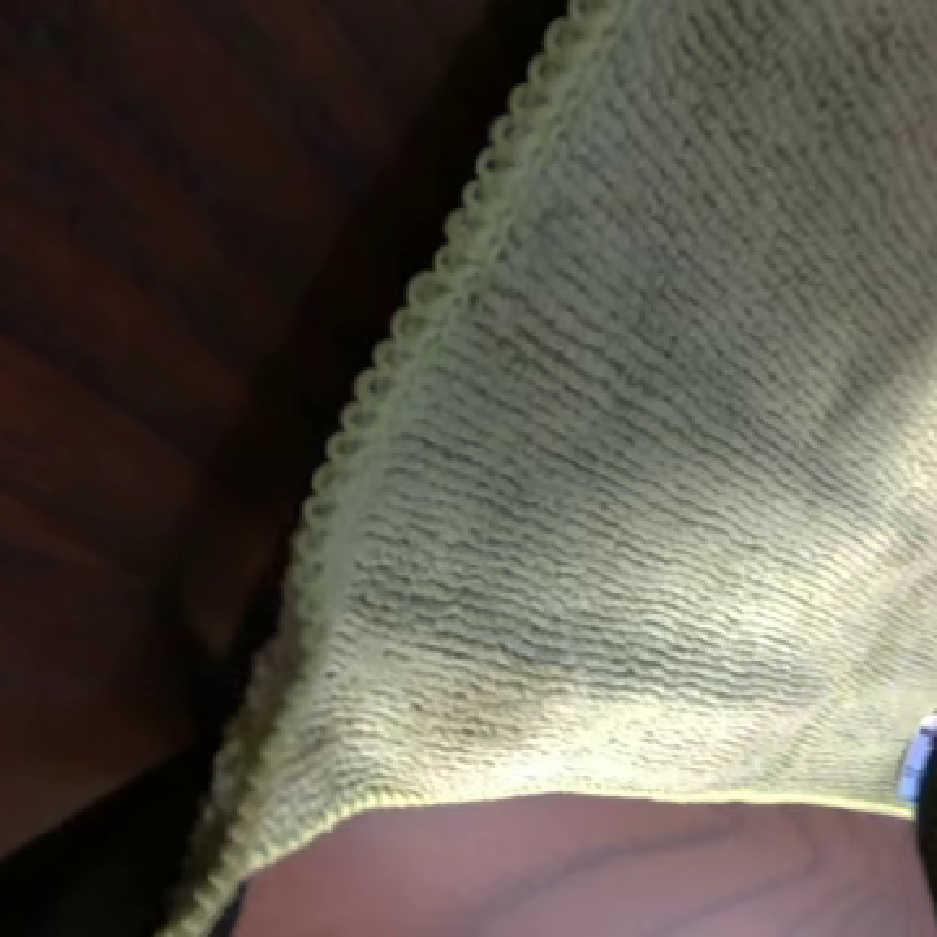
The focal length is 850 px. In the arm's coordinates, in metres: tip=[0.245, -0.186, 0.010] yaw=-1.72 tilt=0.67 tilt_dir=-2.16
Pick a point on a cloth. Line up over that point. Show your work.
Cloth: at (901, 269)
Spot straight below the gripper: (482, 666)
Error right in the image ≈ 0.068 m
Error up in the image ≈ 0.034 m
Image right, in the arm's axes = (cos(yaw), sin(yaw)) = (cos(-1.72), sin(-1.72)) = (-0.149, -0.989)
Image up, in the arm's axes = (-sin(yaw), cos(yaw)) = (0.989, -0.149)
Move = error right · image right + error up · image up = 0.068 · (-0.149, -0.989) + 0.034 · (0.989, -0.149) = (0.023, -0.072) m
Target = tip + move = (0.245, -0.186) + (0.023, -0.072) = (0.268, -0.258) m
Length of the move = √(0.023² + (-0.072)²) = 0.076 m
Lined up before moving (within 0.02 m)? 0.076 ≥ 0.02, so no
